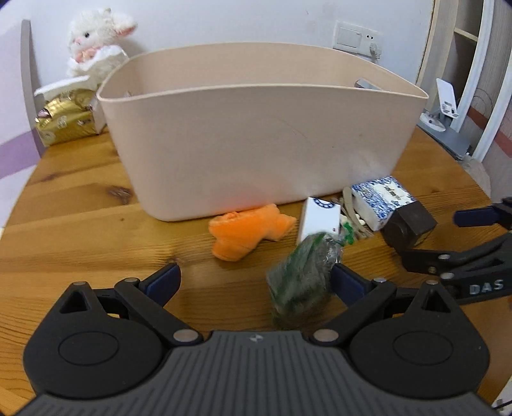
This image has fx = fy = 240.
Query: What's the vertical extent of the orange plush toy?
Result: 2.6 centimetres.
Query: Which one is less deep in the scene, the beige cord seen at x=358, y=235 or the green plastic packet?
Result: The green plastic packet.
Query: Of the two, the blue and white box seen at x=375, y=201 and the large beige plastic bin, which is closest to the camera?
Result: The large beige plastic bin.
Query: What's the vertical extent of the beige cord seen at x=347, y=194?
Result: 1.9 centimetres.
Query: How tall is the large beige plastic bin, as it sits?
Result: 11.7 centimetres.
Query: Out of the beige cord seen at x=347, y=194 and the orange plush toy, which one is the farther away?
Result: The beige cord.
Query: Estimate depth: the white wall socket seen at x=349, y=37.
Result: 48.4 centimetres.
